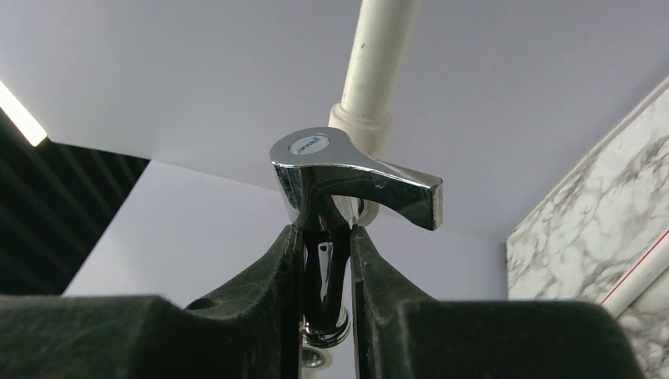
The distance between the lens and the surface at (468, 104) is 23.6 in.
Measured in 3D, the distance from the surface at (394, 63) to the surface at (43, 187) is 100.2 in.
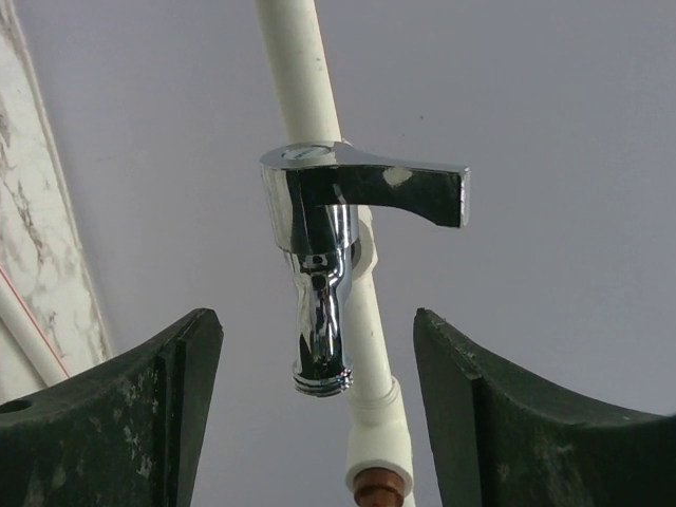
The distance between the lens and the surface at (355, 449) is 10.2 in.
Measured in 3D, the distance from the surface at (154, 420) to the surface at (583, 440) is 3.1 in.
